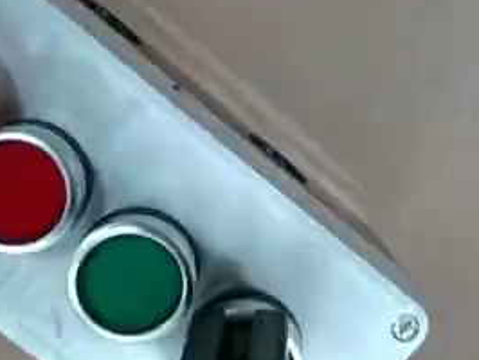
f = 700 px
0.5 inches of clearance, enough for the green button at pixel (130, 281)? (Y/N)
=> N.
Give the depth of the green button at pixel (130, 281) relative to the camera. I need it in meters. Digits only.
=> 0.157
